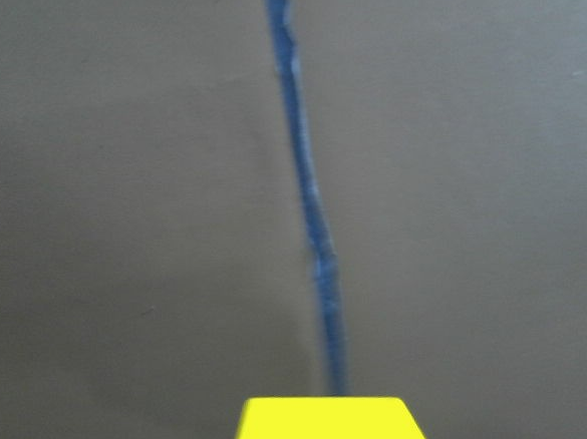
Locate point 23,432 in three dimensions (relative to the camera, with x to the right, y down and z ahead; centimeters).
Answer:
(-11.8, 9.3, 20.2)

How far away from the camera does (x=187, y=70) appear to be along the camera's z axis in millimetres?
194

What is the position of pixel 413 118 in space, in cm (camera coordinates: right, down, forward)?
(5.1, -4.2, 19.6)

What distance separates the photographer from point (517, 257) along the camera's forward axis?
200mm

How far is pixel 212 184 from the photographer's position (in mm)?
197

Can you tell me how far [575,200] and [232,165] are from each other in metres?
0.147

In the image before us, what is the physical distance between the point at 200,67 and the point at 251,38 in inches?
0.96

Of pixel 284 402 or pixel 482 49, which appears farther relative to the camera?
pixel 482 49

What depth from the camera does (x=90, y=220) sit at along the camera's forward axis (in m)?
0.197

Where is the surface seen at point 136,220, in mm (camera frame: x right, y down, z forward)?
(-66, 0, 197)

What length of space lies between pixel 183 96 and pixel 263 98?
3.4 cm

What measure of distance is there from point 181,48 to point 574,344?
0.210 meters

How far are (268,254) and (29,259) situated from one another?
0.334 feet

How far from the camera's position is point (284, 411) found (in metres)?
0.139

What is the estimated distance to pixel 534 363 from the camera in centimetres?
20.2

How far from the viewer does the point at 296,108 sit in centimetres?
19.6

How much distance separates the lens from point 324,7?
193 mm

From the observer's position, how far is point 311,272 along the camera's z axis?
0.653ft

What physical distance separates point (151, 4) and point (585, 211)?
0.203m

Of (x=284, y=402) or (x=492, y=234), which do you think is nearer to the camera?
(x=284, y=402)
